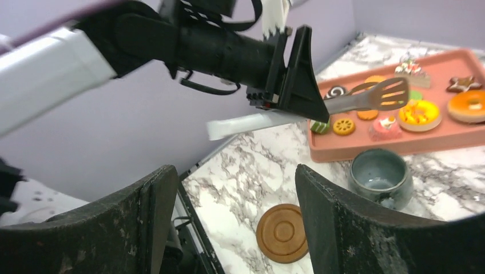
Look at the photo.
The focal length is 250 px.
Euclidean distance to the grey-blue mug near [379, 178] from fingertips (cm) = 34.5
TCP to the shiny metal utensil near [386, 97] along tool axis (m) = 0.168
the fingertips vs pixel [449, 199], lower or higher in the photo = higher
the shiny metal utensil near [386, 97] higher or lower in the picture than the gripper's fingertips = higher
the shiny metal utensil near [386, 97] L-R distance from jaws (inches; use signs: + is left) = -7.6
